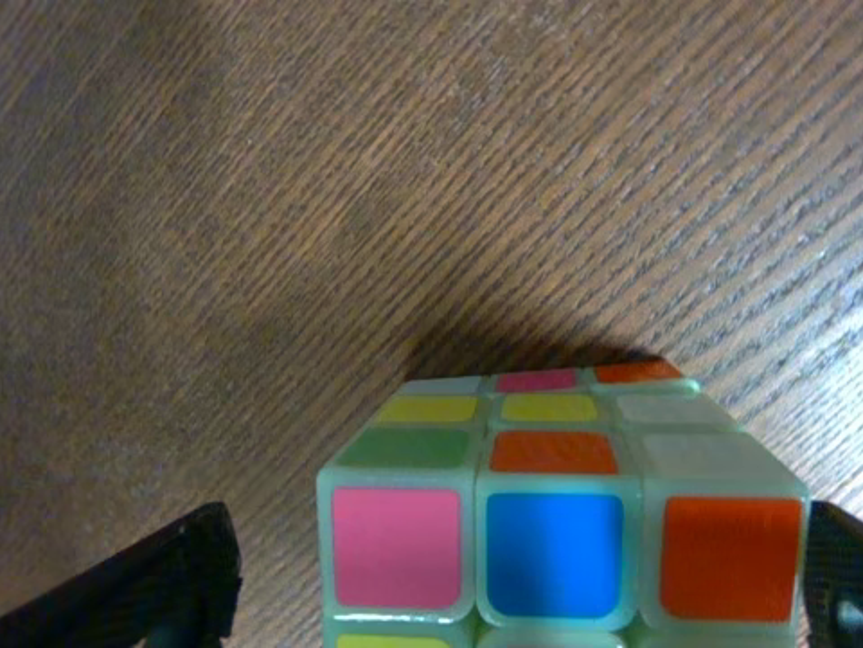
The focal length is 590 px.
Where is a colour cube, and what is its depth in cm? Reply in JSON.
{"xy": [556, 503], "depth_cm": 6.5}
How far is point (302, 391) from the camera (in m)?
0.126
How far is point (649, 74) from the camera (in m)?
0.113
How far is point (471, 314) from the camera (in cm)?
12.1
